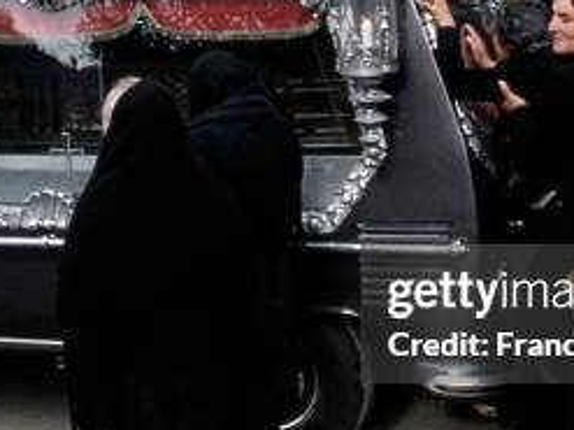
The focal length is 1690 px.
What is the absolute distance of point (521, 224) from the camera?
627 centimetres

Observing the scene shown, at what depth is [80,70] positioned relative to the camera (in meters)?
6.58

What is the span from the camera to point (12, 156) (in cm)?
687

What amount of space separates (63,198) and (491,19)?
1.82 metres

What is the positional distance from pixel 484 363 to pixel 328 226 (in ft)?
2.45

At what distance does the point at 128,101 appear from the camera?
4.94m

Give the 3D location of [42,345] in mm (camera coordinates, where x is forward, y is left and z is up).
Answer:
(6669, 965, -514)

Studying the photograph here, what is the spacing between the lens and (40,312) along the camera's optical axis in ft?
21.6

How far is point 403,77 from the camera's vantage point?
6031 millimetres

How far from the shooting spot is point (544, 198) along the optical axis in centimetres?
616

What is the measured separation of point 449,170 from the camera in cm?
597

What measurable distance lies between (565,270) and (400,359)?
68 centimetres

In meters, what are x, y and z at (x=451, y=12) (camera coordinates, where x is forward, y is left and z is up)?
(6.33, -0.62, 0.76)

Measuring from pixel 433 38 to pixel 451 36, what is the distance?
0.09m

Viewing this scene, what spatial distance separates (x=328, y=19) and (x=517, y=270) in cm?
113

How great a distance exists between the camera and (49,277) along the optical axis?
654 centimetres

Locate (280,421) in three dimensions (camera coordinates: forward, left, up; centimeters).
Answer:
(595, 3, -72)
